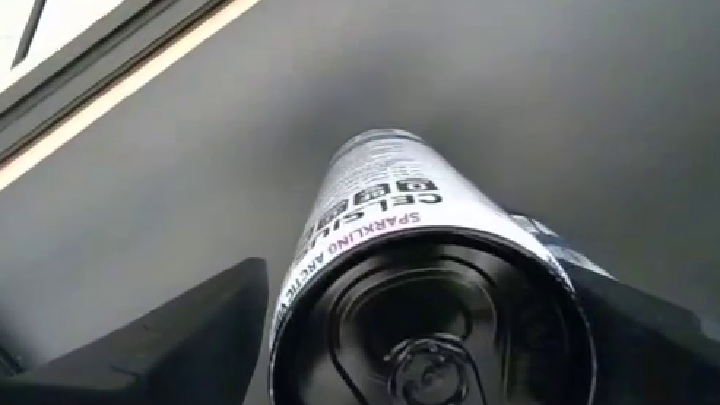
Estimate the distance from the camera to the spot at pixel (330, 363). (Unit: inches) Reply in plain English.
From the lens, the spot at pixel (330, 363) is about 3.2 in away.
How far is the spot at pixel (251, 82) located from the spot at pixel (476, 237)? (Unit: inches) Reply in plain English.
From the spot at pixel (251, 82) to the spot at pixel (476, 237) it is 6.8 in.
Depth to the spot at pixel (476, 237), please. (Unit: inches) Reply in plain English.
The spot at pixel (476, 237) appears at a camera distance of 3.0 in.
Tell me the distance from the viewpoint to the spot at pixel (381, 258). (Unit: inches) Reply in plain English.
The distance between the lens and the spot at pixel (381, 258) is 3.1 in.
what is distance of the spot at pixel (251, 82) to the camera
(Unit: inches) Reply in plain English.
In this image, the depth of the spot at pixel (251, 82) is roughly 8.7 in.
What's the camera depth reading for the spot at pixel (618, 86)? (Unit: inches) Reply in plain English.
The spot at pixel (618, 86) lies at roughly 8.7 in from the camera.
